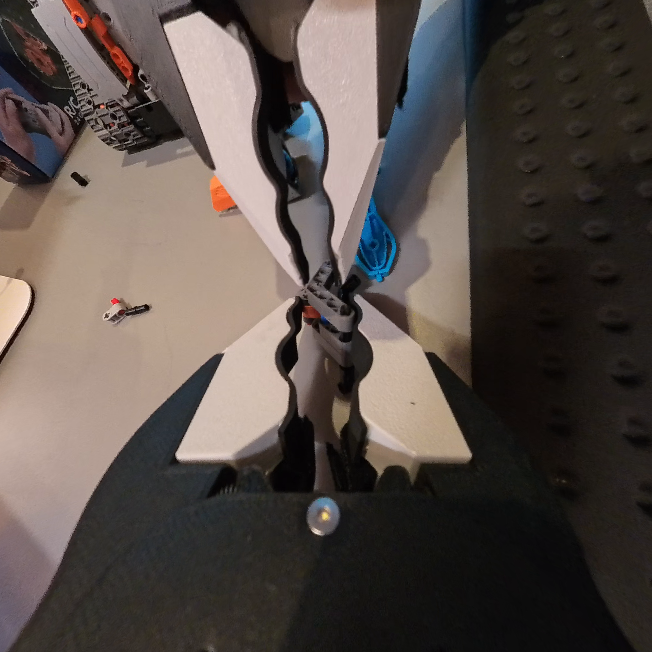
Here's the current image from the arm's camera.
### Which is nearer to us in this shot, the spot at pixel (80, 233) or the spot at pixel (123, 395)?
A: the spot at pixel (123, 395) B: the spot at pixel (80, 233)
A: the spot at pixel (123, 395)

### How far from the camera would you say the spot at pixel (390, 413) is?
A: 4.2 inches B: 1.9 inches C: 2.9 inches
C: 2.9 inches

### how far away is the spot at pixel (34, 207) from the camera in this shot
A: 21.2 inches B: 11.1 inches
B: 11.1 inches

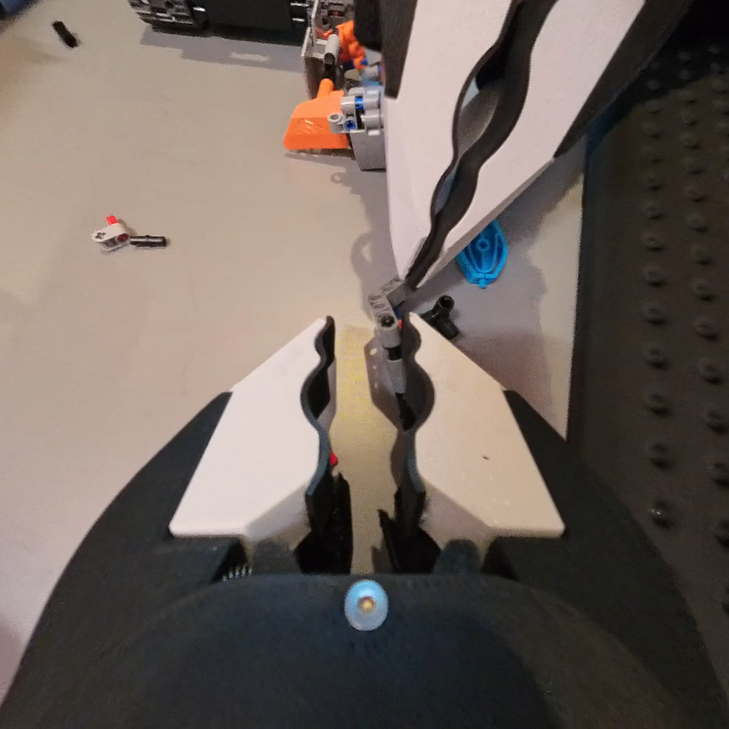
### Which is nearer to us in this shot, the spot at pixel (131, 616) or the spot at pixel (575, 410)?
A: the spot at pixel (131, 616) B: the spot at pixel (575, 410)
A: the spot at pixel (131, 616)

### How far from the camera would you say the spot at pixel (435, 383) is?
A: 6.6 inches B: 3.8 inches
B: 3.8 inches

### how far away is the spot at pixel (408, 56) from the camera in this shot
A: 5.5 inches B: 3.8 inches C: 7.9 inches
B: 3.8 inches

